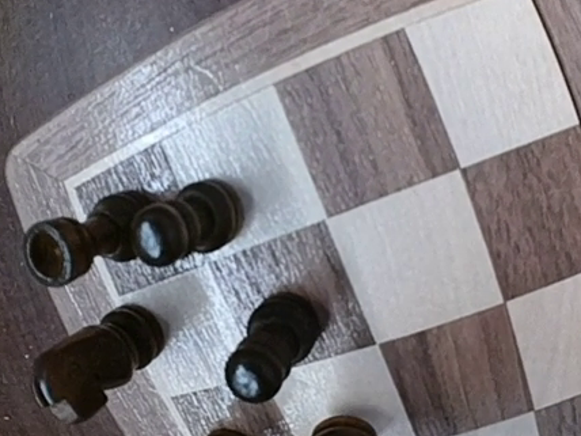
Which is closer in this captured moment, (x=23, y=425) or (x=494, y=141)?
(x=494, y=141)

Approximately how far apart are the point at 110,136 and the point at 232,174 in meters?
0.03

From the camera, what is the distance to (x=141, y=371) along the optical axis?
0.12m

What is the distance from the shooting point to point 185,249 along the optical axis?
0.265ft

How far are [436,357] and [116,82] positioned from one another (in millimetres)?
99

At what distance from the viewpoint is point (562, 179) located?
8.3cm

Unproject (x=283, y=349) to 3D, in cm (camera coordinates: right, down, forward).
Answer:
(-0.2, 2.5, 8.6)

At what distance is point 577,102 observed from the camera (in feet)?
0.26

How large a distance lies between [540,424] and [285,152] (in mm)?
89

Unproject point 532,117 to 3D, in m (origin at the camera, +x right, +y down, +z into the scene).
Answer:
(0.048, -0.020, 0.082)

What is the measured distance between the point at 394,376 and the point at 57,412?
2.94 inches

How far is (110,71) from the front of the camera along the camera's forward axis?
0.13m

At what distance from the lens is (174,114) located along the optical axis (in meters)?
0.10

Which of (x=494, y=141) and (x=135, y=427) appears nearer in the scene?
(x=494, y=141)

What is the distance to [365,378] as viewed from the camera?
0.10 m

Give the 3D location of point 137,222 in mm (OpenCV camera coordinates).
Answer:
(-27, 1, 79)

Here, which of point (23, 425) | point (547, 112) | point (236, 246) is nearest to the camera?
point (547, 112)

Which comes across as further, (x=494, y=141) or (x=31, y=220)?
(x=31, y=220)

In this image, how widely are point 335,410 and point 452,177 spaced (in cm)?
6.2

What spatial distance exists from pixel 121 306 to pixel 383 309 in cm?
6.7

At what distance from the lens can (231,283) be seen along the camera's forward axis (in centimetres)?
10.6

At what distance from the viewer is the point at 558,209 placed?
8.4 cm

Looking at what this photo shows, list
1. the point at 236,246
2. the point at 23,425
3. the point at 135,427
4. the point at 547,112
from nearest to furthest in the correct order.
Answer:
the point at 547,112 → the point at 236,246 → the point at 135,427 → the point at 23,425
